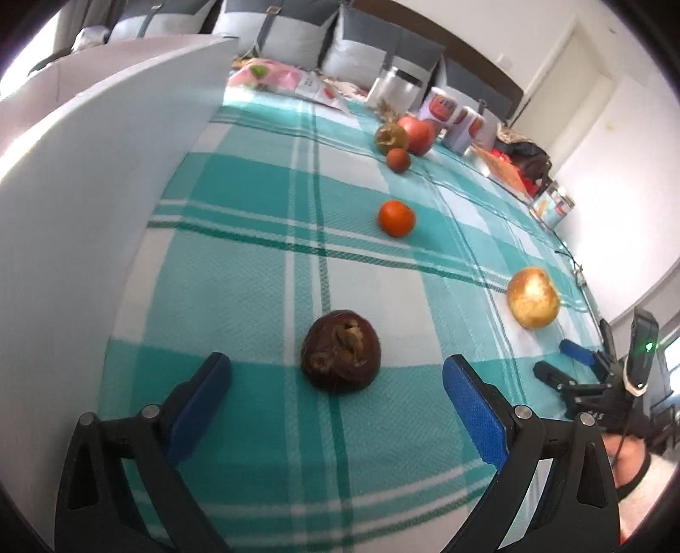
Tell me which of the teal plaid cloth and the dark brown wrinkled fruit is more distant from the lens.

the teal plaid cloth

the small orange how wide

3.3 cm

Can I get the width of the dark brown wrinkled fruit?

4.0 cm

